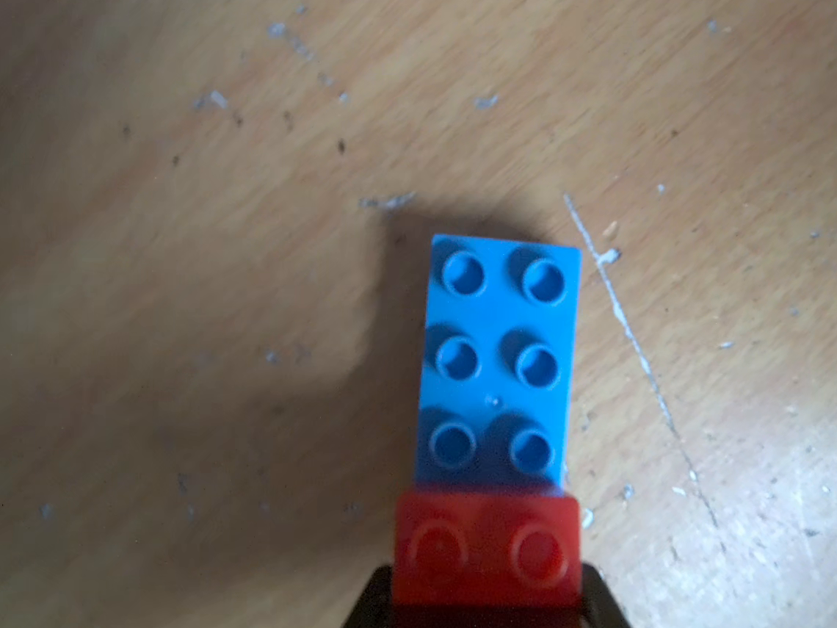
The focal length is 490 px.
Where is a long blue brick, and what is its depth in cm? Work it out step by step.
Position in the image: (504, 289)
Endpoints: (424, 360), (571, 370)
Apparent span = sqrt((571 - 424)**2 + (370 - 360)**2) = 147 px
Real span ~ 3.0 cm
Depth = focal length * real span / apparent span = 490 * 3.0 / 147 = 10.0 cm
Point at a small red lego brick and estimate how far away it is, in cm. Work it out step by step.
Position in the image: (484, 549)
Endpoints: (395, 548), (578, 550)
Apparent span = sqrt((578 - 395)**2 + (550 - 548)**2) = 183 px
Real span ~ 3.1 cm
Depth = focal length * real span / apparent span = 490 * 3.1 / 183 = 8.3 cm
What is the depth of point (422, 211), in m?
0.121
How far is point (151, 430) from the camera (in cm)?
12.0
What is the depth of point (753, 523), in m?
0.126
